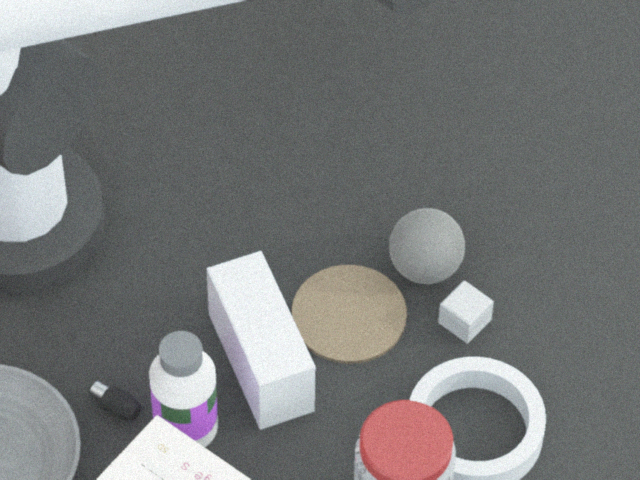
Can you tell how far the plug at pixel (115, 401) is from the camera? 5.7 ft.
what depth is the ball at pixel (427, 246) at 5.8 ft.
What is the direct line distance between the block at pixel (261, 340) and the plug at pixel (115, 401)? 0.4 ft.
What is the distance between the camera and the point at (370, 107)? 6.3 ft.
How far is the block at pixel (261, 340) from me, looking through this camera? 5.6 ft.
